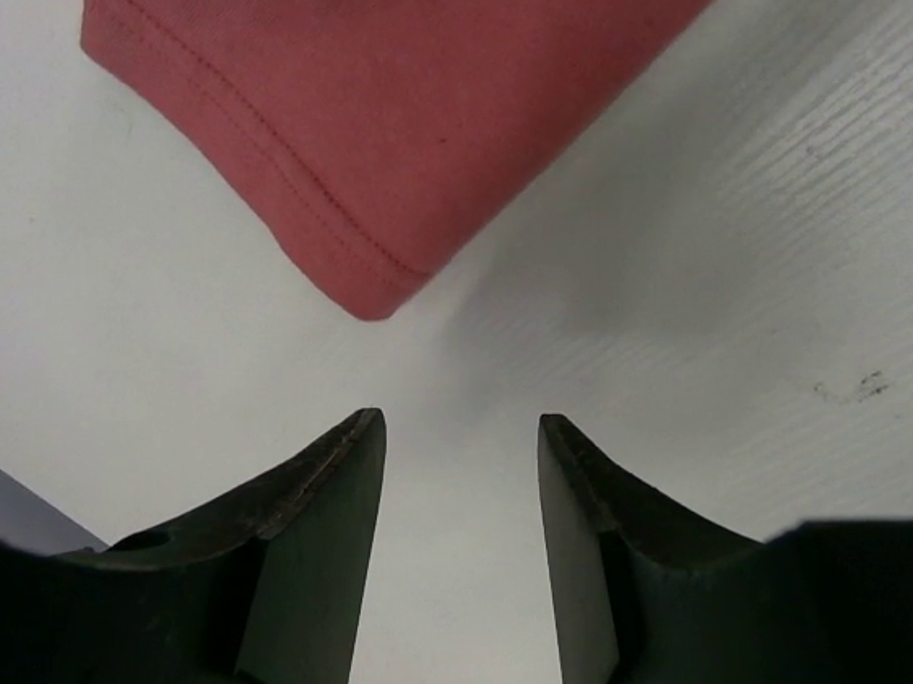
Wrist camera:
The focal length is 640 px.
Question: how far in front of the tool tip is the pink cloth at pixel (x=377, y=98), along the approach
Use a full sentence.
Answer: Along where the gripper points, the separation between its tips and the pink cloth is 0.050 metres.

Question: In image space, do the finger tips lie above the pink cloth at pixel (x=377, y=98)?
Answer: No.

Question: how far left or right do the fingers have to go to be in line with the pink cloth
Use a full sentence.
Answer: The lateral shift required before the jaws line up with the pink cloth is 0.018 metres to the left.

